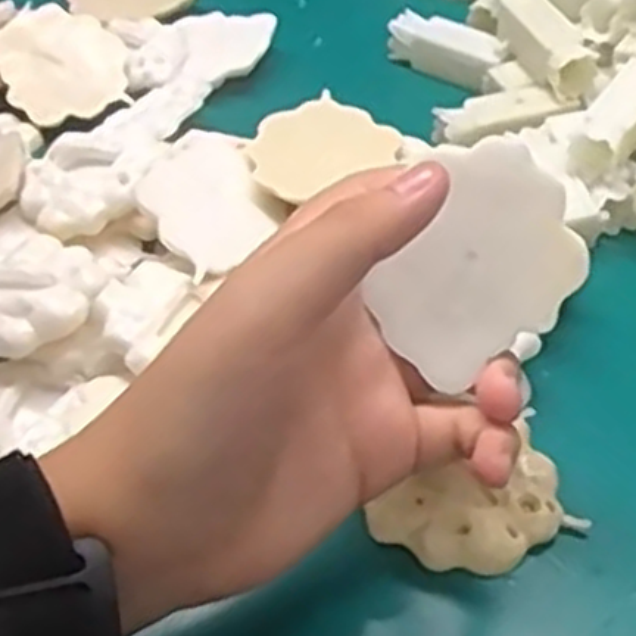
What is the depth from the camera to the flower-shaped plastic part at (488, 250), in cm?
29.8
